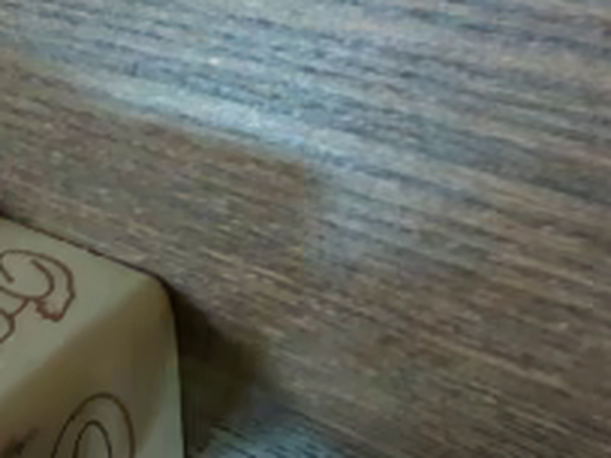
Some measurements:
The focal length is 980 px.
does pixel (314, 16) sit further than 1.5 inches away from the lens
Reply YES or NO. YES
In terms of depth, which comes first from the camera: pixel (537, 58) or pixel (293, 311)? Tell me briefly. Pixel (537, 58), it seems.
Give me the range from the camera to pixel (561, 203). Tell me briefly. 3.0 inches, roughly.
